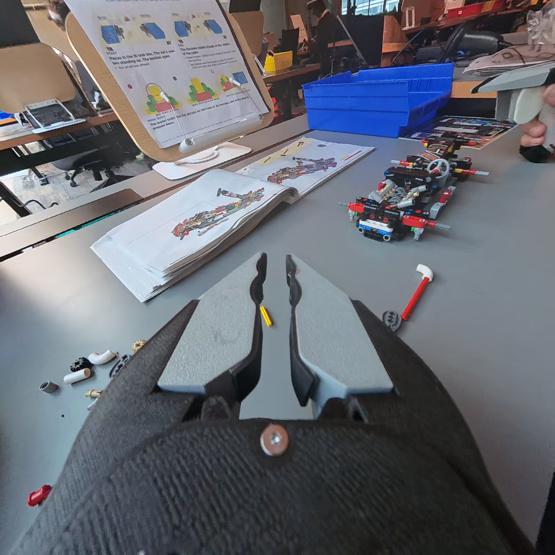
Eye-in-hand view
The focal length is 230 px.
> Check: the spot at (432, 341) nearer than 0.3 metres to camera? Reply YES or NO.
YES
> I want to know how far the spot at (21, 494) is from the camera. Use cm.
Approx. 14.7 centimetres
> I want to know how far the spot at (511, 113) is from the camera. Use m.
Approx. 0.320 metres
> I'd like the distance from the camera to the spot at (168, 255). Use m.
Approx. 0.286 metres
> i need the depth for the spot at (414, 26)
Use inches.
Approx. 107.7 inches
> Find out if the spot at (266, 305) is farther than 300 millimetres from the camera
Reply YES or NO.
NO
